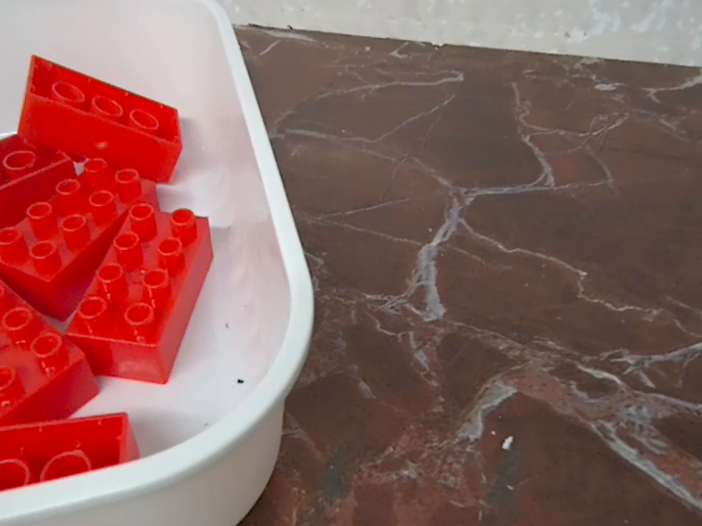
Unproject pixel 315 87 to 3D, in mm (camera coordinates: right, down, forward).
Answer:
(-21, -90, 365)

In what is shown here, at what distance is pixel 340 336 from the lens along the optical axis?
0.23m

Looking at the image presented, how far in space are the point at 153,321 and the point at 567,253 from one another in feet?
0.57

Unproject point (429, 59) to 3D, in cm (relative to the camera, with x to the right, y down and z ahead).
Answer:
(4.6, -11.3, 39.6)

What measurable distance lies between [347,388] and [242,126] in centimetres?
9.2

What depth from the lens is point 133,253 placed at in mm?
225

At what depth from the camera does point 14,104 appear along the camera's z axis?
0.30 m

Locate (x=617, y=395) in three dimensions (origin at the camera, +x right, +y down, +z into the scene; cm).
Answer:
(9.4, 4.5, 22.3)

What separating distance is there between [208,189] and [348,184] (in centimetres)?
6.5

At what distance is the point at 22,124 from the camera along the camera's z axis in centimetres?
25.3

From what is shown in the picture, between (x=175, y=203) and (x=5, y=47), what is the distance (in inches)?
4.00

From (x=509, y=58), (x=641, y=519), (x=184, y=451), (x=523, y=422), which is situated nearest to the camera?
(x=184, y=451)

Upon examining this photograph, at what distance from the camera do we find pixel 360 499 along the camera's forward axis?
0.617 feet

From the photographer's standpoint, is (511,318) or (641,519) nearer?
(641,519)

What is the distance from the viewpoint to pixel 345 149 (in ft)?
1.06

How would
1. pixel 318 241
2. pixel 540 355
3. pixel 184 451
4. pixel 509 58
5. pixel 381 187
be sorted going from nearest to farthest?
1. pixel 184 451
2. pixel 540 355
3. pixel 318 241
4. pixel 381 187
5. pixel 509 58

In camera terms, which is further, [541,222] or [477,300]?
[541,222]

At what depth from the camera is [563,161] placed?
0.33 meters

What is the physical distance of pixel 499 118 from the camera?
0.35 meters

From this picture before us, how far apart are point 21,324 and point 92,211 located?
5.5 cm

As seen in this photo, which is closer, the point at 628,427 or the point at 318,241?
the point at 628,427

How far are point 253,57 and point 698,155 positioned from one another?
0.25 m

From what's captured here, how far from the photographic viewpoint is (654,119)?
0.36m
